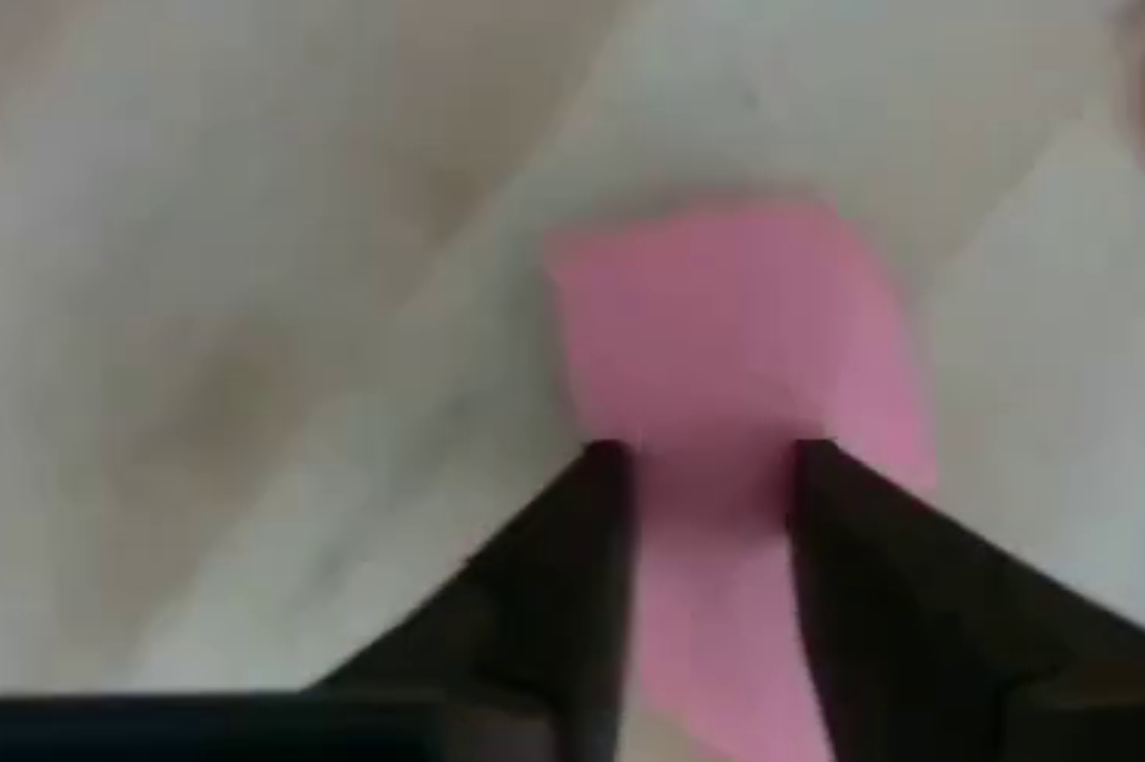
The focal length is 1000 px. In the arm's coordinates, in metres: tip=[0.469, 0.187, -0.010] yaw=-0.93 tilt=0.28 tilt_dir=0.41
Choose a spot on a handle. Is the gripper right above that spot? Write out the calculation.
Handle: pixel (716, 514)
Going straight down, the gripper lands at: (734, 492)
Gap right in the image ≈ -0.003 m
Gap up in the image ≈ 0.000 m
Image right, in the arm's axes = (cos(yaw), sin(yaw)) = (cos(-0.93), sin(-0.93)) = (0.598, -0.802)
Image up, in the arm's axes = (-sin(yaw), cos(yaw)) = (0.802, 0.598)
Move = gap right × image right + gap up × image up = -0.003 × (0.598, -0.802) + 0.000 × (0.802, 0.598) = (-0.002, 0.002) m
Goal = tip + move = (0.469, 0.187) + (-0.002, 0.002) = (0.467, 0.189) m
Distance to move = √((-0.002)² + 0.002²) = 0.003 m
Lined up (within 0.02 m)? 0.003 < 0.02, so yes
